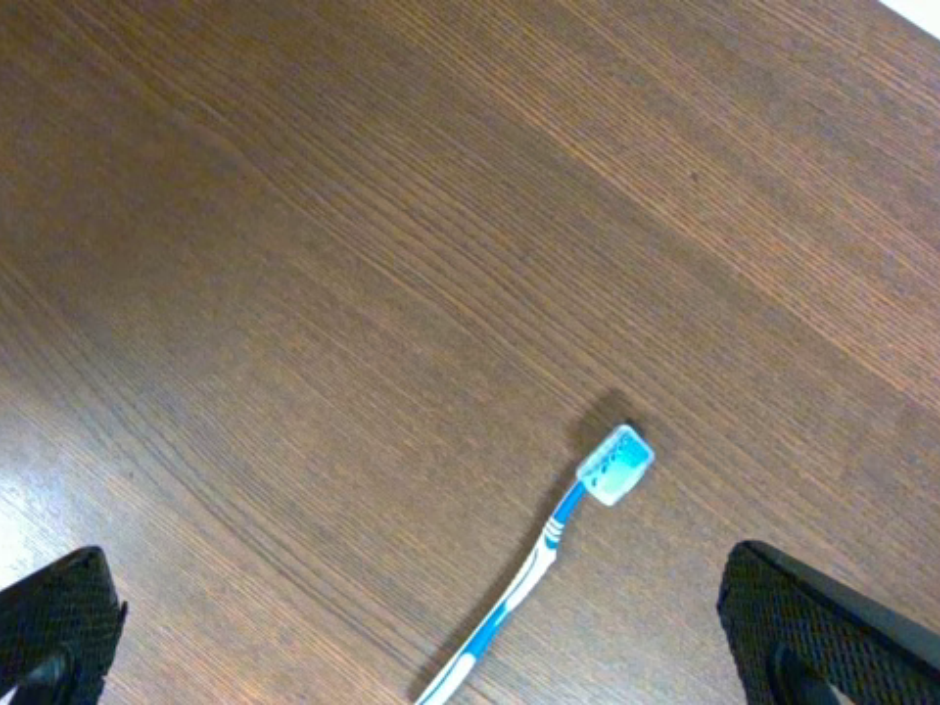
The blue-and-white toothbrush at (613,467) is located 24 centimeters from the end effector's fingertips.
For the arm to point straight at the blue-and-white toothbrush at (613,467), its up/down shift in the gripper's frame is 12 centimeters down.
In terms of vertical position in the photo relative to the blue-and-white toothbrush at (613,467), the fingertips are further down.
